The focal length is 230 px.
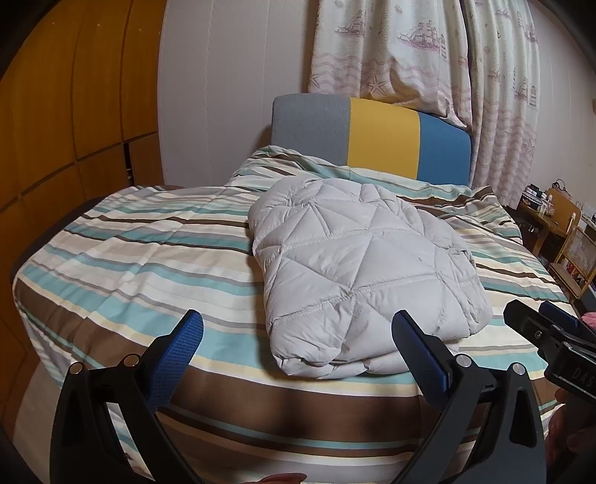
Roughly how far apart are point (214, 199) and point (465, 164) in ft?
4.332

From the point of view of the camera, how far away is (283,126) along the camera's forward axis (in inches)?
39.97

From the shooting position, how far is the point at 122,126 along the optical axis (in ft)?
3.138

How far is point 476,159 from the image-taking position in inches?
40.06

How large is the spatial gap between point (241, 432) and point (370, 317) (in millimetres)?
164

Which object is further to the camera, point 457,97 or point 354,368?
point 457,97

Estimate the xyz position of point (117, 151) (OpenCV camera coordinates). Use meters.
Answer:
(-1.099, -0.597, 0.986)

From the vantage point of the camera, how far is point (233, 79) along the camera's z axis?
1.128 meters

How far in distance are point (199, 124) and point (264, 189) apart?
43.71 inches

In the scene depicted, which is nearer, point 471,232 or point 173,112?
point 471,232

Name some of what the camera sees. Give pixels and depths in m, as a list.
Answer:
- striped bedspread (123,261): 0.349 m

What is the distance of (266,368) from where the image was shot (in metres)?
0.224

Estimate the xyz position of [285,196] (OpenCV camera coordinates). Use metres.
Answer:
(-0.022, -0.090, 0.384)

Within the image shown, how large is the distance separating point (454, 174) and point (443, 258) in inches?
44.47

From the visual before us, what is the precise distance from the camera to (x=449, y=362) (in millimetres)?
64

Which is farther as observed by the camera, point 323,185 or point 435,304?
point 323,185

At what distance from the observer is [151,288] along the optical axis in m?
0.295

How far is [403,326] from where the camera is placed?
0.094 meters
